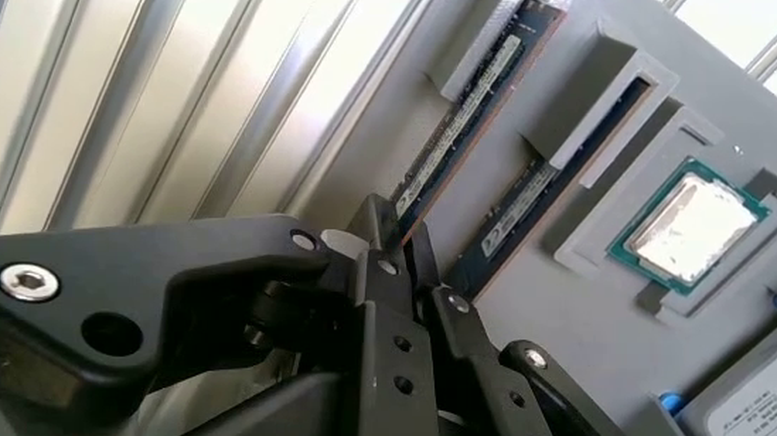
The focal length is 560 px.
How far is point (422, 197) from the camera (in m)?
0.140
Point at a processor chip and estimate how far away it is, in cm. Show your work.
Location: (698, 215)
Edges: (648, 275), (729, 184)
Apparent size = √((729 - 648)² + (275 - 184)²) = 122 px
Real size ≈ 3.6 cm
Depth = focal length × real size / apparent size = 560 × 3.6 / 122 = 16.5 cm
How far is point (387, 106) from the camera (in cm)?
16.6
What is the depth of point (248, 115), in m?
0.169
